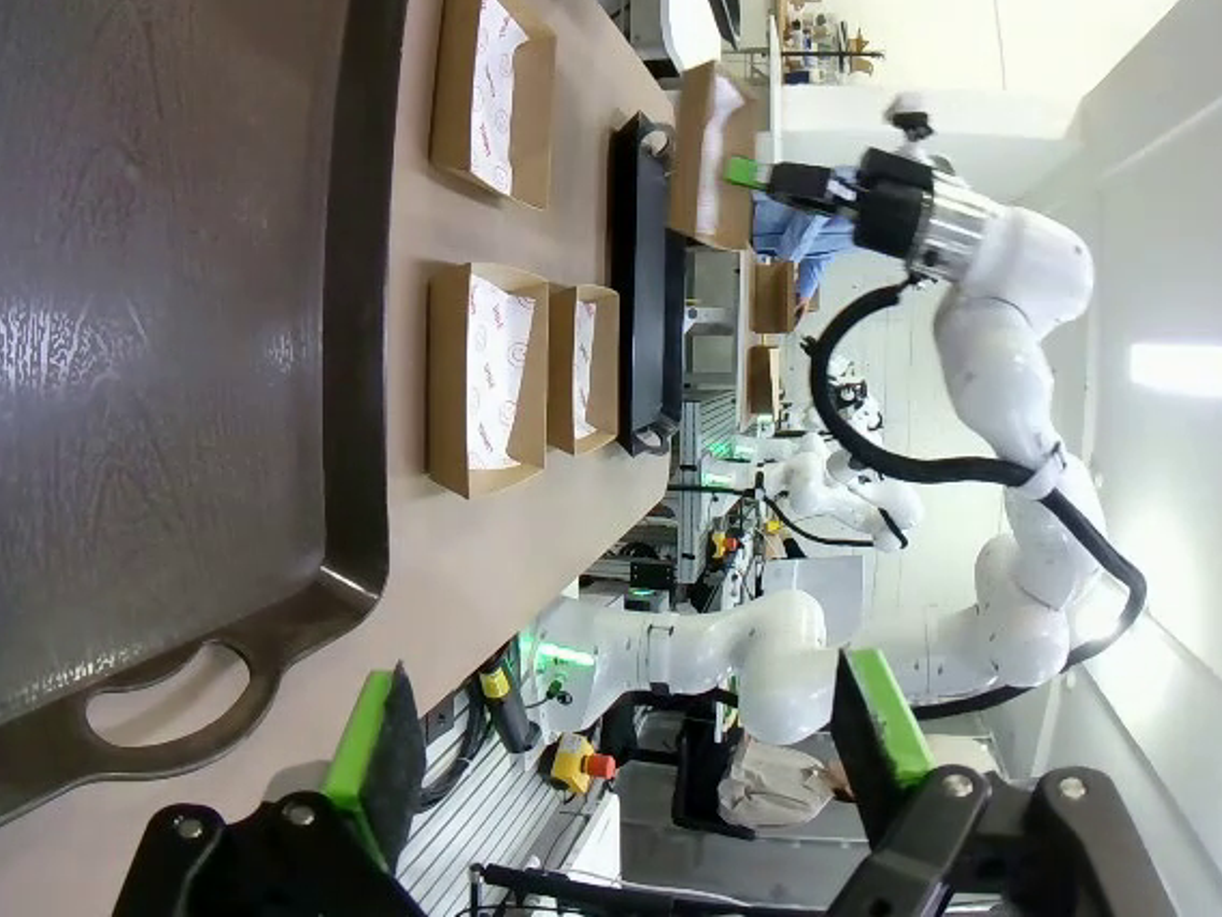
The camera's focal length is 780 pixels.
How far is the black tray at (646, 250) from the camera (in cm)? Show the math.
Real size ≈ 42.4 cm
Edges: (643, 114), (655, 452)
Size in the image = sqrt((655 - 643)^2 + (452 - 114)^2) = 338 px
Depth = focal length * real size / size in the image = 780 * 42.4 / 338 = 97.8 cm
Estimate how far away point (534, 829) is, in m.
1.019
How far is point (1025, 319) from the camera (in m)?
0.658
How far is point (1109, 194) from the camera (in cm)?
342.6
